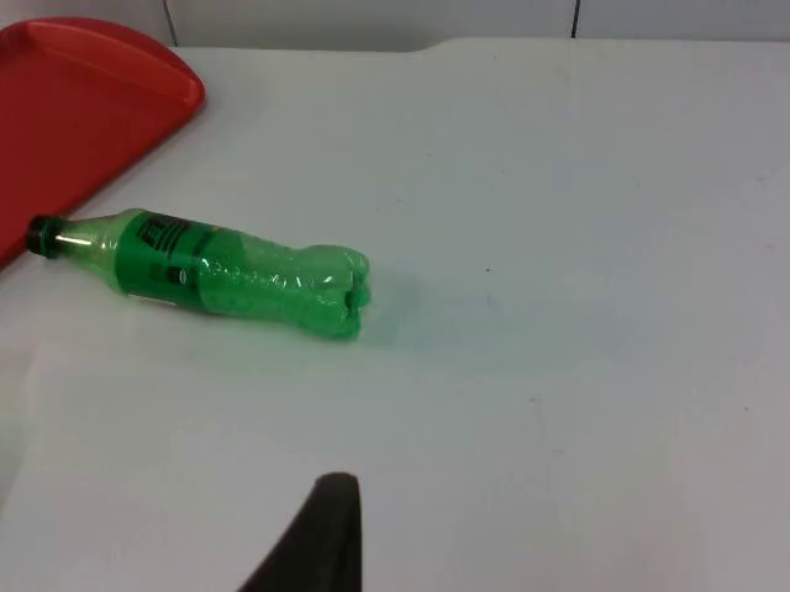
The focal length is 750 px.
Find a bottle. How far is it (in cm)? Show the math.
Position in the image: (206, 268)
Edges: (27, 234), (368, 298)
Apparent size = sqrt((368 - 27)^2 + (298 - 234)^2) = 347 px
Physical size: about 23.7 cm
Depth = focal length * physical size / apparent size = 750 * 23.7 / 347 = 51.2 cm
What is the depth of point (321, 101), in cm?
67.2
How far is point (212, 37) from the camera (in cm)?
75.8
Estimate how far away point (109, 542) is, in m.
0.409
